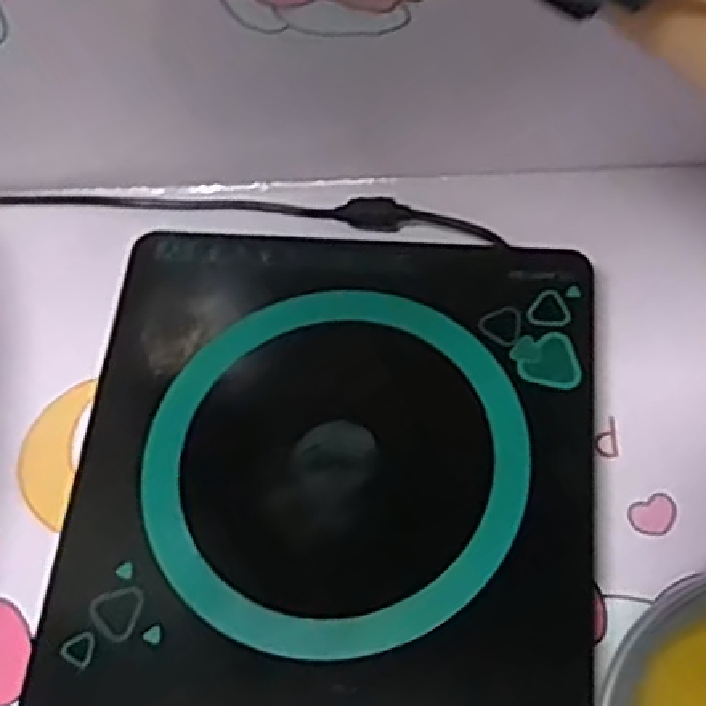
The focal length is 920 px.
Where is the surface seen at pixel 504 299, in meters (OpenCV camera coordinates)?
(0.090, -0.031, 0.530)

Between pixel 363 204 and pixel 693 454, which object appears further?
pixel 363 204

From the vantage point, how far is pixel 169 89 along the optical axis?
596mm

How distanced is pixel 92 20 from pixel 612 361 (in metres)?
0.361

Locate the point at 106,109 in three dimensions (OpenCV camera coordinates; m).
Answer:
(-0.149, -0.150, 0.603)

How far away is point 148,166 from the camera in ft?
2.077

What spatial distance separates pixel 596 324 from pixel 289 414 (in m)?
0.191

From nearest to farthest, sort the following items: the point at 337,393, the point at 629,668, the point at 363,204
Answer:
1. the point at 629,668
2. the point at 337,393
3. the point at 363,204

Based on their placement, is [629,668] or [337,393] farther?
[337,393]

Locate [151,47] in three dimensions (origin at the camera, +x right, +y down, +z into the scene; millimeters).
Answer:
(-116, -181, 574)

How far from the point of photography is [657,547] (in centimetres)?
50.0

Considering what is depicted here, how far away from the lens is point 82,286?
2.069ft

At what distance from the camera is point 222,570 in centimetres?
49.2

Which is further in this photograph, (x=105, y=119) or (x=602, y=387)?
(x=105, y=119)

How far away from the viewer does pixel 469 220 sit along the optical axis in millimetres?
577

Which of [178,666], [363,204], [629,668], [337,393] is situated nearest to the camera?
[629,668]

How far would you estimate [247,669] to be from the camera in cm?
47.2

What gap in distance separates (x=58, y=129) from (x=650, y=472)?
1.376 feet

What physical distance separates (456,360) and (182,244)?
18.1 centimetres

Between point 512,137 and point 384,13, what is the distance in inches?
5.00

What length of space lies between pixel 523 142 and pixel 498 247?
0.252 ft

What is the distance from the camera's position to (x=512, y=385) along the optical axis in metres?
0.507

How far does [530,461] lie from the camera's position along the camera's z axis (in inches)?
19.28
